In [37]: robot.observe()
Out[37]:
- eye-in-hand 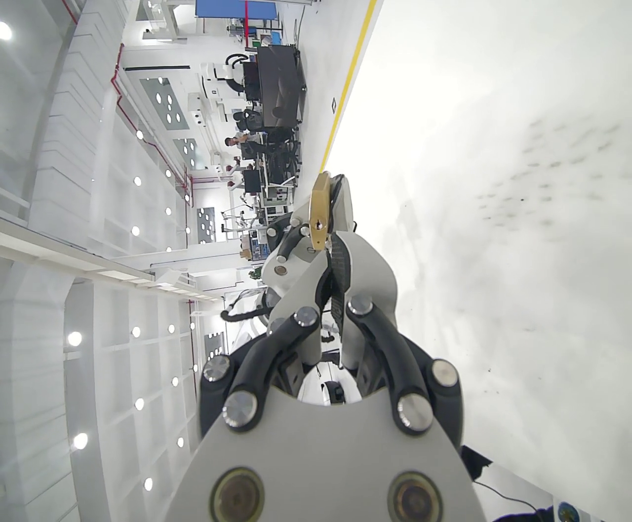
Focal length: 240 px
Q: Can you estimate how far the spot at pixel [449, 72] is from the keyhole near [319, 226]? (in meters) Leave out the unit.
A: 0.22
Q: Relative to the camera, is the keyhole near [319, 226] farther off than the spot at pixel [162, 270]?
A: No
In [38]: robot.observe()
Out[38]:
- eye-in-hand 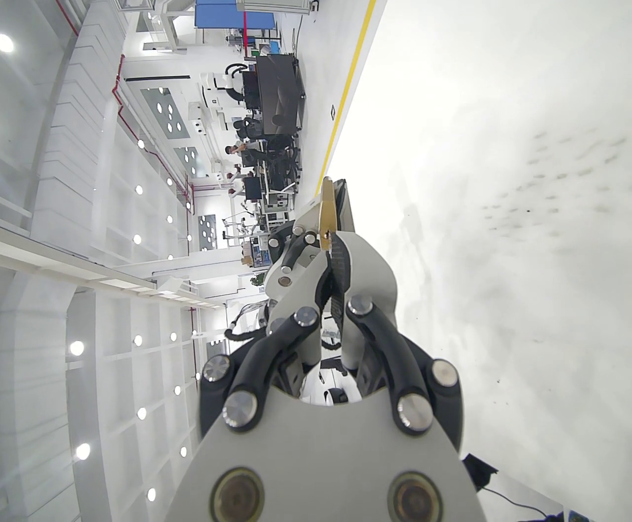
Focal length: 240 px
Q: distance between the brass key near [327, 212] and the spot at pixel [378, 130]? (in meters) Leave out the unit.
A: 0.29
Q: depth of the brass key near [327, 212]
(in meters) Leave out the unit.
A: 0.15
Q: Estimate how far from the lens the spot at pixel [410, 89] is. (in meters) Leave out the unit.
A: 0.28
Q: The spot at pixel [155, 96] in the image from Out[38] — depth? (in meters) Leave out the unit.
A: 4.49
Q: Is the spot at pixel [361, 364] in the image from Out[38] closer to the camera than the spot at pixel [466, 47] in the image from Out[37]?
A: Yes
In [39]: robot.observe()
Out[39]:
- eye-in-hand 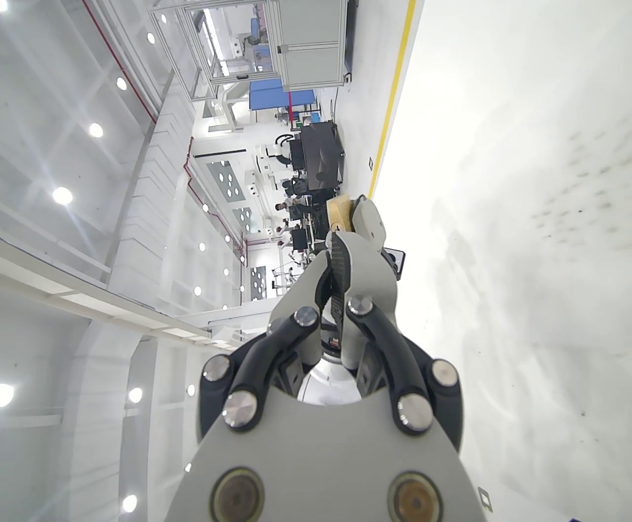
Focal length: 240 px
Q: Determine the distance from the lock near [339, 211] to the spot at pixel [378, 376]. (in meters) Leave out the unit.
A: 0.13
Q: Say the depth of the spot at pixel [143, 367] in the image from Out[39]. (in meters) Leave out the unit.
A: 3.20
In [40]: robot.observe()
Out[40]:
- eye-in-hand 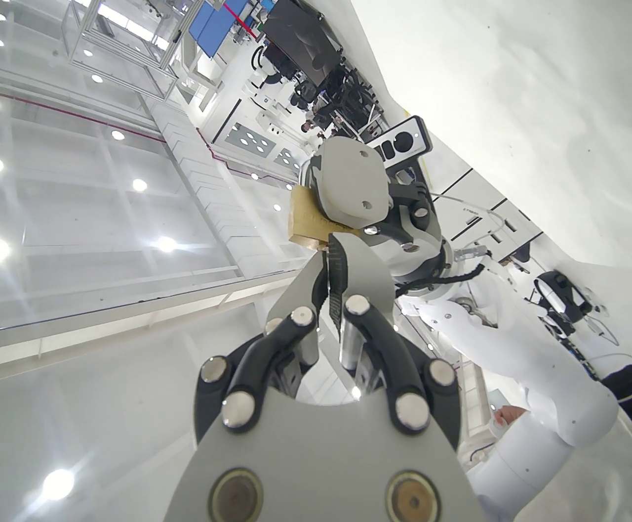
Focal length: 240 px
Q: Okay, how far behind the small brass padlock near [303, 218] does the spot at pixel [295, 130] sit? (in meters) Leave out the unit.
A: 5.41
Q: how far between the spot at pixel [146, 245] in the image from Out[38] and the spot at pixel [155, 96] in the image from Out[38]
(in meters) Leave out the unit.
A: 3.00
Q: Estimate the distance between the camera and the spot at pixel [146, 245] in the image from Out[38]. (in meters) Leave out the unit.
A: 4.61
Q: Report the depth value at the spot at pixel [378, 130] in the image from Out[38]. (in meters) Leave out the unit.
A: 0.37
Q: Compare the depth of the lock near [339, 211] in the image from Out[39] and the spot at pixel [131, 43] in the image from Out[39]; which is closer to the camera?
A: lock near [339, 211] in the image from Out[39]
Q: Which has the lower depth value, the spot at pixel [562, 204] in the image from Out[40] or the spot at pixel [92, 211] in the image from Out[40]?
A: spot at pixel [562, 204] in the image from Out[40]
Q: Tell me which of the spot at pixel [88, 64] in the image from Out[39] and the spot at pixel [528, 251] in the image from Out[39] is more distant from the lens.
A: spot at pixel [88, 64] in the image from Out[39]
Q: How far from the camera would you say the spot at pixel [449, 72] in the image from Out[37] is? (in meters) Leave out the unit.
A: 0.22
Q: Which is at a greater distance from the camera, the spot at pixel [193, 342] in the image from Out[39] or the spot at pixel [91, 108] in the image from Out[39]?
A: spot at pixel [193, 342] in the image from Out[39]
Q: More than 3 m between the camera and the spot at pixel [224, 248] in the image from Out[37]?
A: Yes
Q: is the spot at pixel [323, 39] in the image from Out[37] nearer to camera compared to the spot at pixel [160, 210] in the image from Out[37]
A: Yes
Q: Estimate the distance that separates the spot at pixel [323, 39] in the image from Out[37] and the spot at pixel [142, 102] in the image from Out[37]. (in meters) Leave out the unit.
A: 4.09
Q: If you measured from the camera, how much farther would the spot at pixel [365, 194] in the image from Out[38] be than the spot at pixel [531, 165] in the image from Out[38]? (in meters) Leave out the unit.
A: 0.28
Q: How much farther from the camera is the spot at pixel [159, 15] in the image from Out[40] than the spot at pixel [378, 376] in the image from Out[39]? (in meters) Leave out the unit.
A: 2.22
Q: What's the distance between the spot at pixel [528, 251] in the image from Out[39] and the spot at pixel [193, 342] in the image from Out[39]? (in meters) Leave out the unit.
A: 5.30
